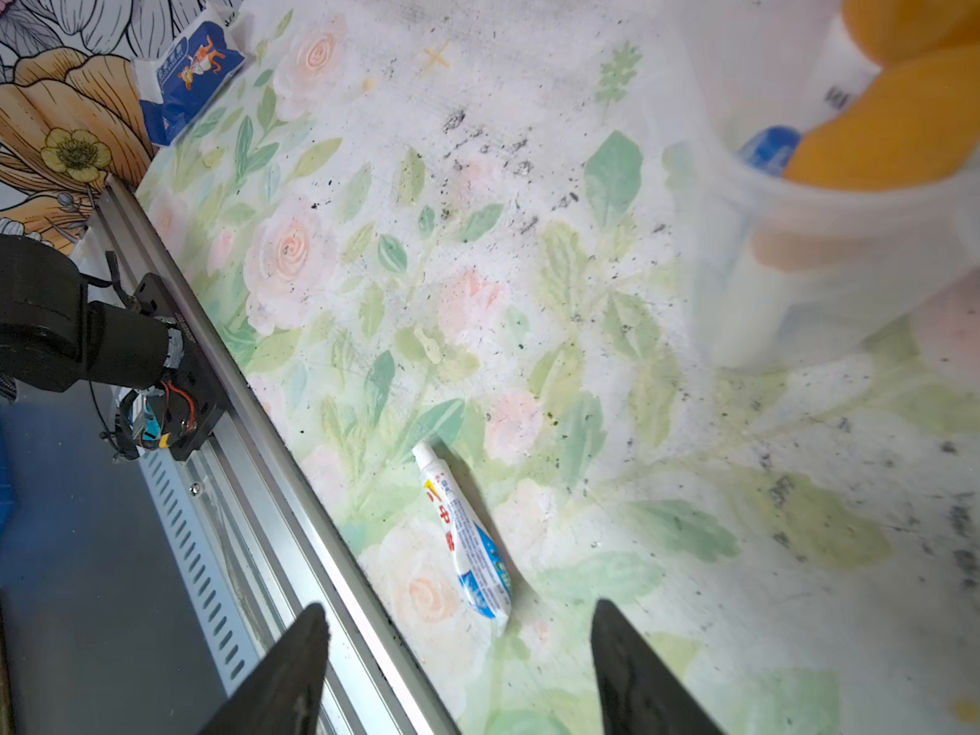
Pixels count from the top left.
<question>The toothpaste tube — how far ahead of the fingertips along the approach axis? I need it in centimetres. No need to be exact.</question>
<answer>10 centimeters more.</answer>
<question>Does the hand's line of travel pass the toothpaste tube at a distance of 3.9 centimeters or less? Answer yes or no.</question>
<answer>no</answer>
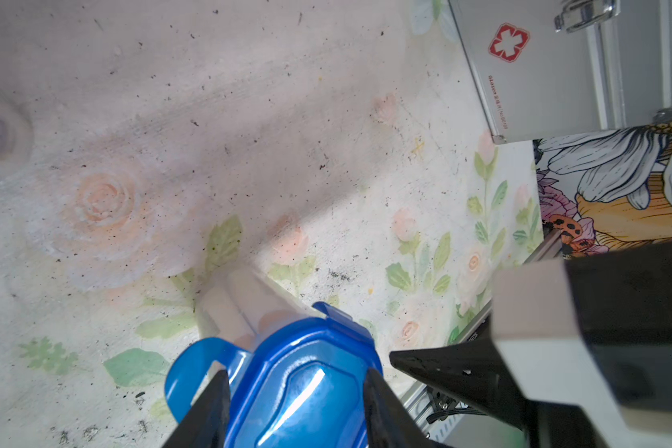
<question>The silver metal case at column 540, row 70 — how far ahead of the fingertips along the approach axis? I need it in centimetres. No need to be exact.</question>
<answer>29 centimeters more.</answer>
